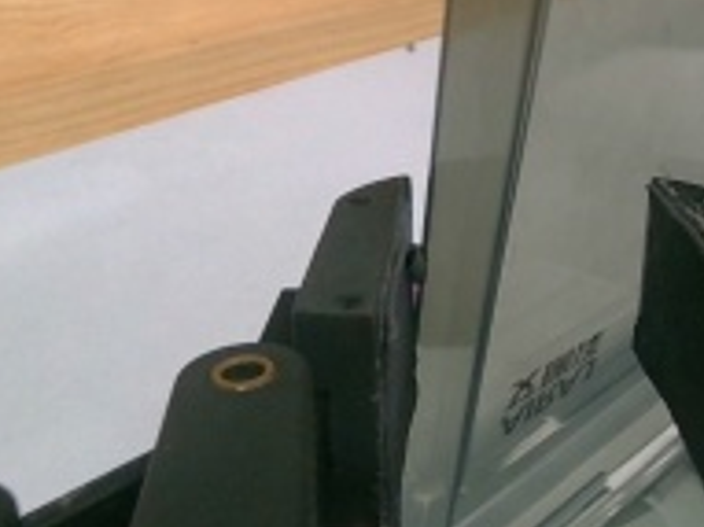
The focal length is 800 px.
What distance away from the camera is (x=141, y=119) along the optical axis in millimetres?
259

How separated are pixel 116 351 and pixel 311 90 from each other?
105 millimetres

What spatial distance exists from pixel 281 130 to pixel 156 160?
0.038 metres

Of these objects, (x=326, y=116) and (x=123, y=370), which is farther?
(x=326, y=116)

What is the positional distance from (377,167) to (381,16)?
10.0cm

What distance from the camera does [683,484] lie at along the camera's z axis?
20.7 cm

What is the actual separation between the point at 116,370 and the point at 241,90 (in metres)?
0.120

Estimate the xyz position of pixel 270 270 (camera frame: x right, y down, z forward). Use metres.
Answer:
(-0.021, 0.002, 0.216)

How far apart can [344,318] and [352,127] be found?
0.179 meters

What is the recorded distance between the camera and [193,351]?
0.199 metres

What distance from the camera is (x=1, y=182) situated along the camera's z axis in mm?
212

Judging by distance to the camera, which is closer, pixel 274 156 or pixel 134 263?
pixel 134 263

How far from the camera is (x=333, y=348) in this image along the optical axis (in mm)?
77

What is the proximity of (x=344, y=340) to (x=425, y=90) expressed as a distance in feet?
0.661

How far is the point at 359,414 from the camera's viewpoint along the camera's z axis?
0.253 feet

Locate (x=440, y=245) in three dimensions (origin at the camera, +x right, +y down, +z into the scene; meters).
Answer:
(0.011, -0.002, 0.098)

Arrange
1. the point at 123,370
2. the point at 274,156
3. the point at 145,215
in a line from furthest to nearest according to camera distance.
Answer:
the point at 274,156 > the point at 145,215 > the point at 123,370

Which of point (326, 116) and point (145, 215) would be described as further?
point (326, 116)

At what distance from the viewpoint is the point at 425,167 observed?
0.247 m

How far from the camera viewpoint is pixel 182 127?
234mm

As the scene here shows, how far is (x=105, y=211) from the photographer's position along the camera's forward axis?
0.214 meters

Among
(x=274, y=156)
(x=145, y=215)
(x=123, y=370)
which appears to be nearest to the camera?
(x=123, y=370)

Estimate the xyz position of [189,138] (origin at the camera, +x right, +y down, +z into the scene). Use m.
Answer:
(-0.045, -0.036, 0.233)
